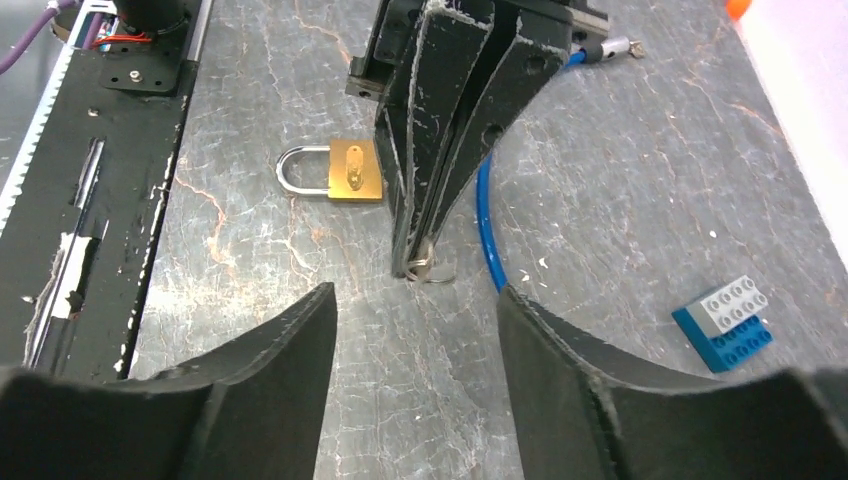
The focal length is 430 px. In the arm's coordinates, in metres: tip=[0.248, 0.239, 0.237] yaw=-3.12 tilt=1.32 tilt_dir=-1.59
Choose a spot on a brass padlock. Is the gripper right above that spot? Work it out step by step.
Brass padlock: at (354, 175)
Where the gripper would land: (374, 376)
Gap right in the picture ≈ -0.028 m
Gap up in the picture ≈ 0.183 m
Picture right, in the arm's axes = (cos(yaw), sin(yaw)) = (cos(-3.12), sin(-3.12)) = (-1.000, -0.022)
Picture up, in the arm's axes = (-sin(yaw), cos(yaw)) = (0.022, -1.000)
Move = gap right · picture right + gap up · picture up = -0.028 · (-1.000, -0.022) + 0.183 · (0.022, -1.000) = (0.032, -0.182) m
Target = tip + move = (0.248, 0.239) + (0.032, -0.182) = (0.280, 0.057) m
Distance to move = √(0.032² + (-0.182)²) = 0.185 m
Lined up (within 0.02 m)? 0.185 ≥ 0.02, so no
